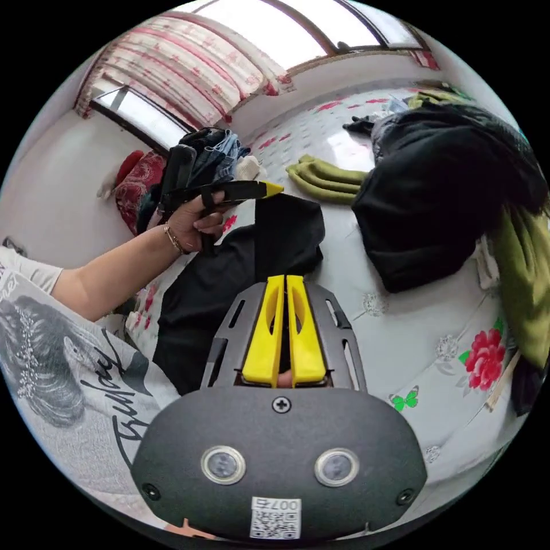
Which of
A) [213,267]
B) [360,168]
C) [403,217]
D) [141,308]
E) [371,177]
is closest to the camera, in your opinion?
[403,217]

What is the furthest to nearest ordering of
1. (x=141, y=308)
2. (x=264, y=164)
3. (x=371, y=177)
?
(x=141, y=308) → (x=264, y=164) → (x=371, y=177)

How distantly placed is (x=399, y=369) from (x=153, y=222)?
1.037 metres

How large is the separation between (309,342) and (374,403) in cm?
3.9

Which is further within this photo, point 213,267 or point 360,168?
point 213,267

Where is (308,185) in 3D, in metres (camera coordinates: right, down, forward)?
(0.097, -0.258, 0.394)

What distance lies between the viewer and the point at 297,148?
64.3cm

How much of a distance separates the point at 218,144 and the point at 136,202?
1.272m

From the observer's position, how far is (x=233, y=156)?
1.948ft

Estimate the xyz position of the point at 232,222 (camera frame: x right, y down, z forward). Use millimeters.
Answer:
(-163, -235, 625)

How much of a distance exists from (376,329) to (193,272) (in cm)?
61.6

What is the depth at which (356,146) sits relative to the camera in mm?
408

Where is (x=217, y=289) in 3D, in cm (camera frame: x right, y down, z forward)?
(-16.4, 2.6, 46.2)

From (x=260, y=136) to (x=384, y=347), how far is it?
186.5 centimetres

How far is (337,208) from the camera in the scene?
0.346m

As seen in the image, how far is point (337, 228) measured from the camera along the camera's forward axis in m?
0.325

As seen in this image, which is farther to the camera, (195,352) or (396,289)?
(195,352)

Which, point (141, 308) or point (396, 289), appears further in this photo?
point (141, 308)

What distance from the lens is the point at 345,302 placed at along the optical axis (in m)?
0.255

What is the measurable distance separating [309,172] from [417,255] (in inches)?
14.54

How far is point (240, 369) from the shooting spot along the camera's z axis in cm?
6.1

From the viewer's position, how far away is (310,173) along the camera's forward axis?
0.394 metres

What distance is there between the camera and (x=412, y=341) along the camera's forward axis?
17.1 centimetres
